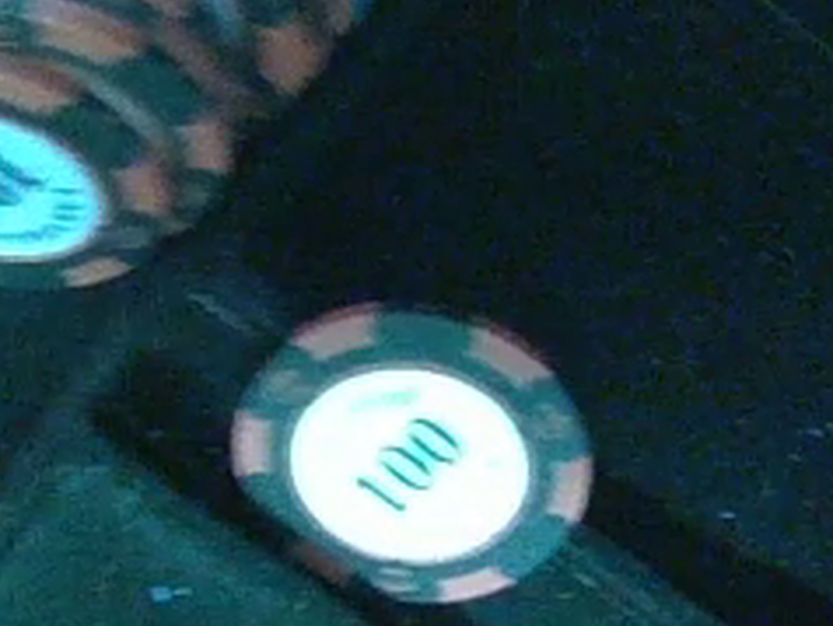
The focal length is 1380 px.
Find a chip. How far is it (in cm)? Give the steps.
Position in the image: (407, 442)
Opposite edges: (298, 331), (533, 566)
Apparent size = sqrt((533 - 298)^2 + (566 - 331)^2) = 332 px
Actual size ≈ 3.9 cm
Depth = focal length * actual size / apparent size = 1380 * 3.9 / 332 = 16.2 cm
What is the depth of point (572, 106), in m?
0.171
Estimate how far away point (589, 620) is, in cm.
17.0
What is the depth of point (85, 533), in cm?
16.5
